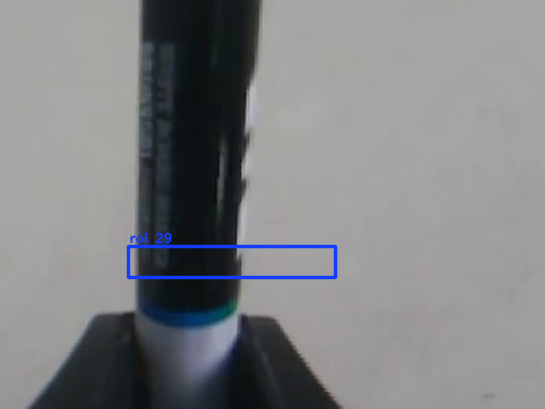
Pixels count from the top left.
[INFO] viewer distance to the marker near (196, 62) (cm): 8.4
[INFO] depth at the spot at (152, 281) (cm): 9.6
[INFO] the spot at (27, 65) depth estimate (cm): 24.7
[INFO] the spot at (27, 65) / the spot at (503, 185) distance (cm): 15.4
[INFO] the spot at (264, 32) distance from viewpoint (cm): 24.6
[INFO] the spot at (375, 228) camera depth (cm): 24.5
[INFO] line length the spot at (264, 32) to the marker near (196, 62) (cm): 16.7
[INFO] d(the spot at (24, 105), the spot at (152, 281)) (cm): 16.9
